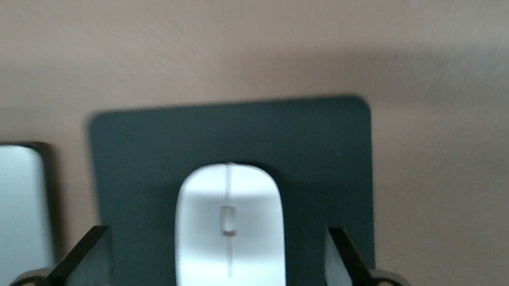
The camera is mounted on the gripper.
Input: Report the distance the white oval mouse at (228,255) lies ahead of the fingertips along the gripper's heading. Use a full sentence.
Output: For the fingertips to be even with the white oval mouse at (228,255), the arm must advance 3.1 centimeters.
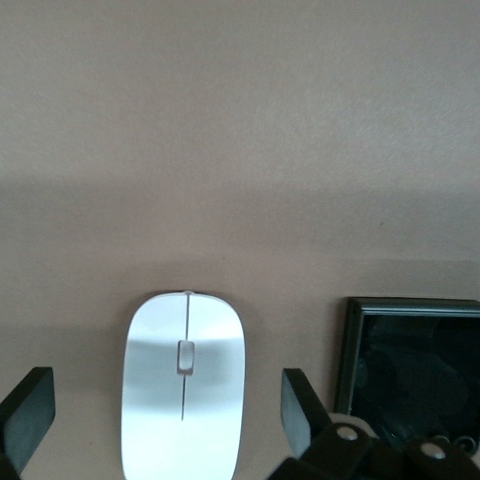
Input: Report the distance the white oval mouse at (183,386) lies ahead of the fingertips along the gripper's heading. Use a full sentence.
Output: For the fingertips to be even with the white oval mouse at (183,386), the arm must advance 1.0 centimeters.
